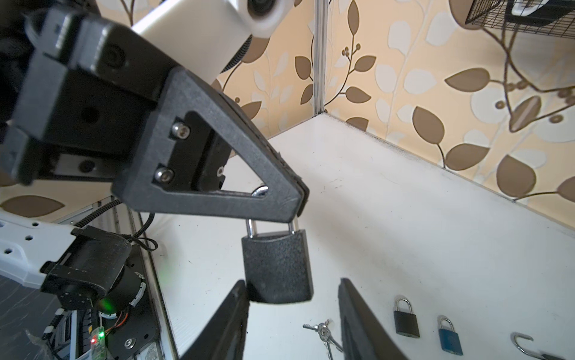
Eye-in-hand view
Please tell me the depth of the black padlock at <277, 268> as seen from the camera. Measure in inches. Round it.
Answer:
4
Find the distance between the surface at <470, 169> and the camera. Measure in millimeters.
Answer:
550
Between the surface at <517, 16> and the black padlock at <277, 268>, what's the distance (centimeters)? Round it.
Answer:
47
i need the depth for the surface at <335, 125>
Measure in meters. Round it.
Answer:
0.78
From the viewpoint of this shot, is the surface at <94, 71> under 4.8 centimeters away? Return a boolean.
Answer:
false
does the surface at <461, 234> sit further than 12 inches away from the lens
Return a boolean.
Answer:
true
